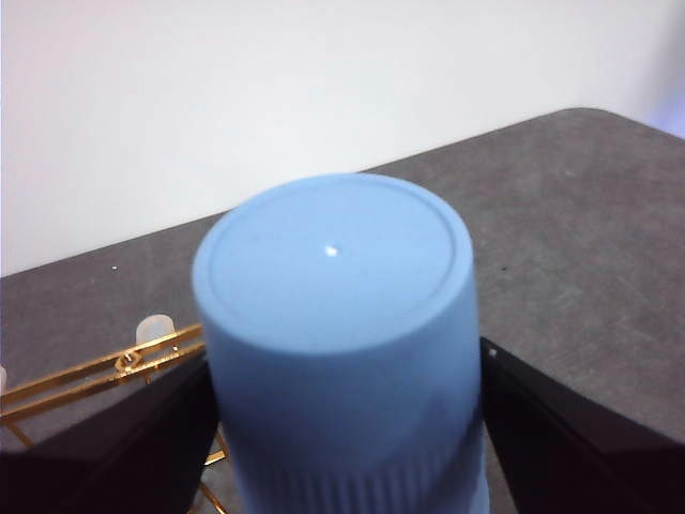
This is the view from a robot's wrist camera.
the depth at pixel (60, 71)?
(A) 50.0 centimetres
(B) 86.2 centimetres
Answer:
A
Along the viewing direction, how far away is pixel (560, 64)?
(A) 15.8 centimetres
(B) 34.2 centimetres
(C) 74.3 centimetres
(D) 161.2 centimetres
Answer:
C
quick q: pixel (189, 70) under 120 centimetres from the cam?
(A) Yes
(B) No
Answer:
A
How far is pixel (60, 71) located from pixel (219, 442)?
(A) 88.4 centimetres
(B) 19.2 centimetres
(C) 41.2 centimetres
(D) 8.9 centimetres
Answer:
C
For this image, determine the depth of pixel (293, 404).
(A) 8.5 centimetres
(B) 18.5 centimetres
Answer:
A
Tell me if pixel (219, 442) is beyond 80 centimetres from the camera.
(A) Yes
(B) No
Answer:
B
